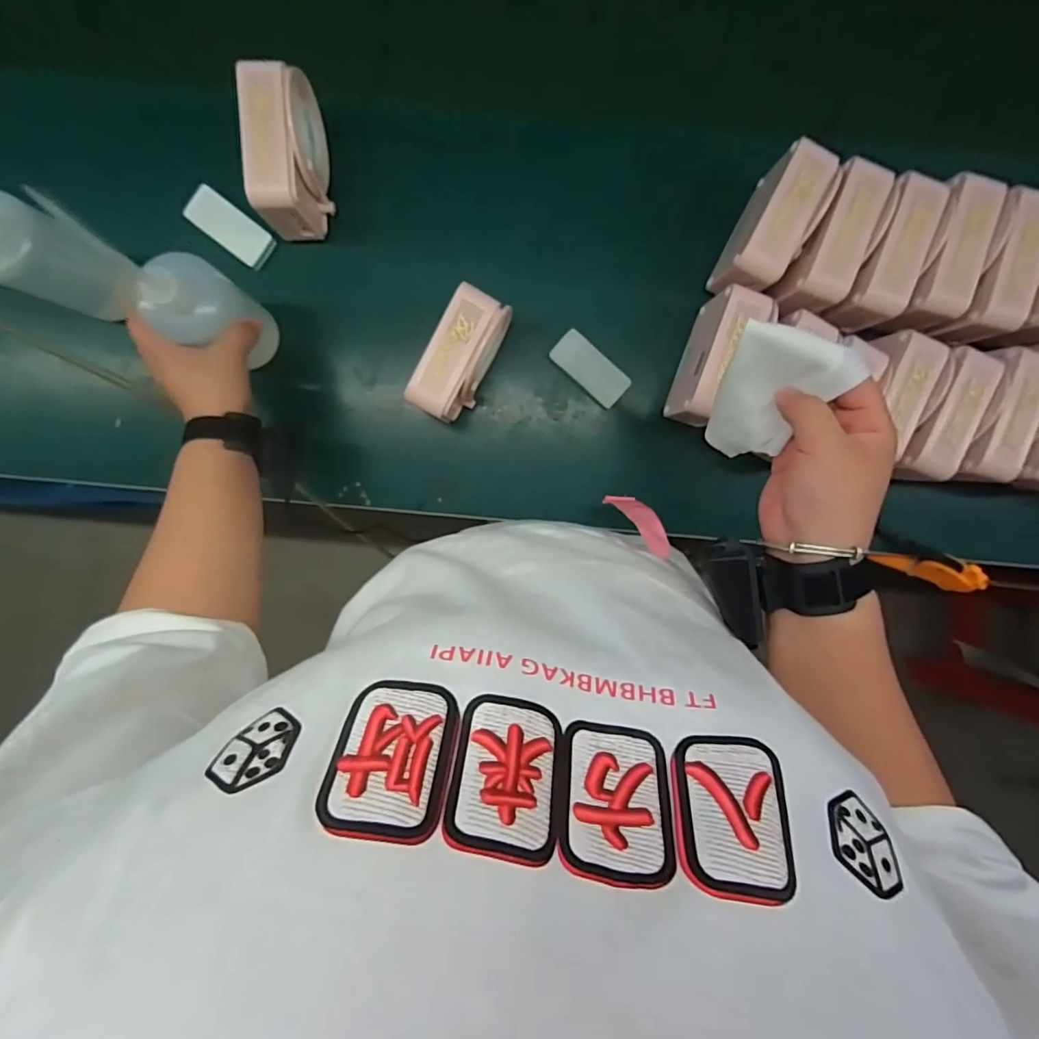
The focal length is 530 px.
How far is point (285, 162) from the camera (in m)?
0.494
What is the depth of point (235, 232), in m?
0.567
